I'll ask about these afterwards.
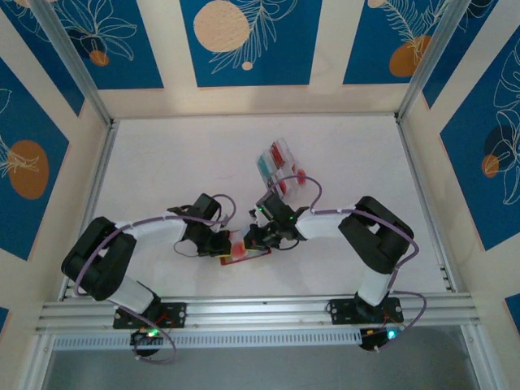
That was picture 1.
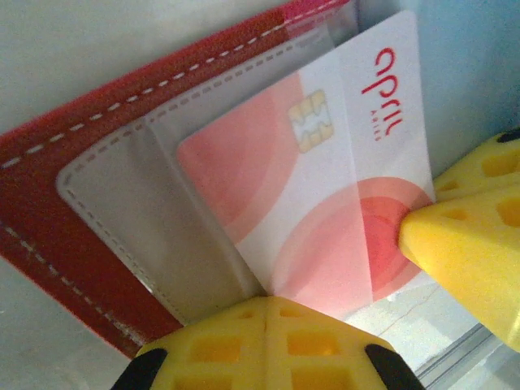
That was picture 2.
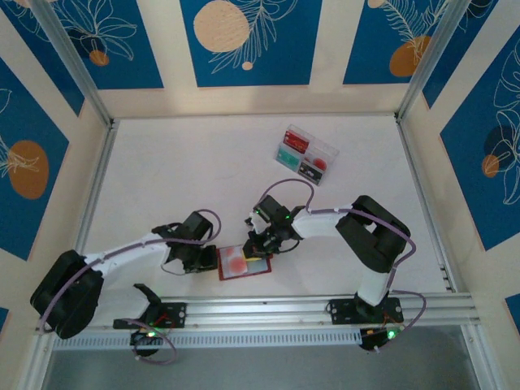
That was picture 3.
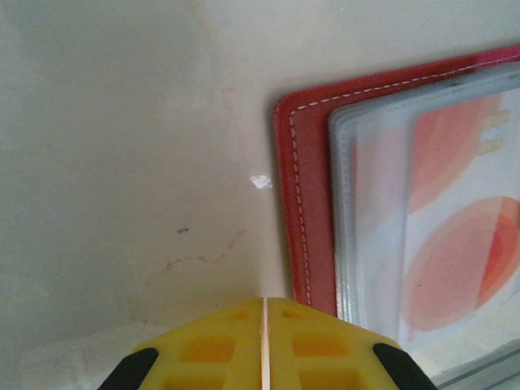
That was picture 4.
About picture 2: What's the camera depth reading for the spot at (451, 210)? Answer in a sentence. That's 8.6 cm.
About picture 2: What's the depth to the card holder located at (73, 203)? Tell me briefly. Close to 5.6 cm.
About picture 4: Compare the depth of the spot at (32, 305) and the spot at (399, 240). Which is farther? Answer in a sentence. That's the spot at (399, 240).
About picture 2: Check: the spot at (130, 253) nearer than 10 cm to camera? Yes.
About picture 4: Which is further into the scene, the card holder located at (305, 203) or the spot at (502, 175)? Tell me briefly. the spot at (502, 175)
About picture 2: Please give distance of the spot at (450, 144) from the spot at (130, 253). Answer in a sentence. I'd say 9.9 cm.
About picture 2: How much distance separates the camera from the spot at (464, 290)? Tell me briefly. Somewhere near 8.4 cm.
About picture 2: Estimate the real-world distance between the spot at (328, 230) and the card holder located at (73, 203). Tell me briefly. Roughly 5.9 cm in a straight line.
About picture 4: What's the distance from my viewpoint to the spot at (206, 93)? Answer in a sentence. The camera is 6.6 cm from the spot at (206, 93).
